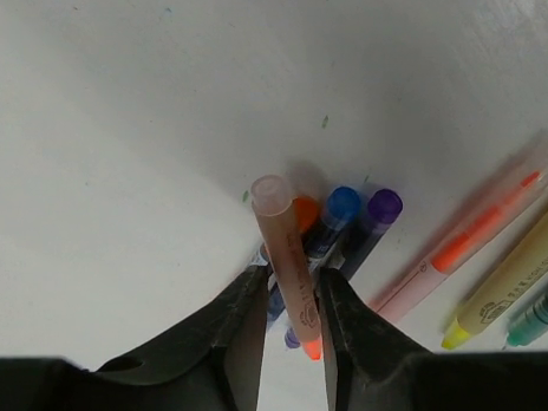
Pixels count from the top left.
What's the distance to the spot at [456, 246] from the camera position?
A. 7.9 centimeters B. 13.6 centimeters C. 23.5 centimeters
B
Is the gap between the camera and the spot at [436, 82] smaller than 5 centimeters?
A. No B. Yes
A
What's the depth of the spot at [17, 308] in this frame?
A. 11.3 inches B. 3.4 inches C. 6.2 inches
A
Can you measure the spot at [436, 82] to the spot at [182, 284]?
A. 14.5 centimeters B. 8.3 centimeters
A
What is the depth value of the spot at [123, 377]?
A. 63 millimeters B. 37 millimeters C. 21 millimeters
A
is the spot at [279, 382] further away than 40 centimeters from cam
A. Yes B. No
B
